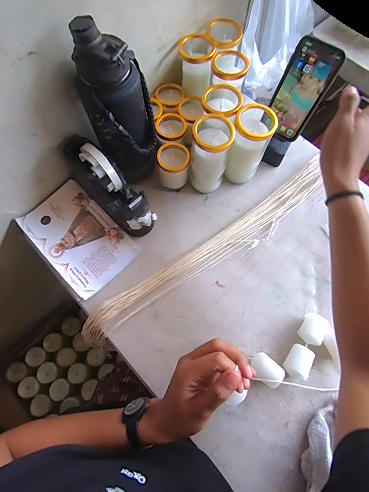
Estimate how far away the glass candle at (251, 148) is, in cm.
48.7
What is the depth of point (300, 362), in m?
0.41
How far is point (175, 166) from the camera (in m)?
0.48
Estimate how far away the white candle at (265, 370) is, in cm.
41.6
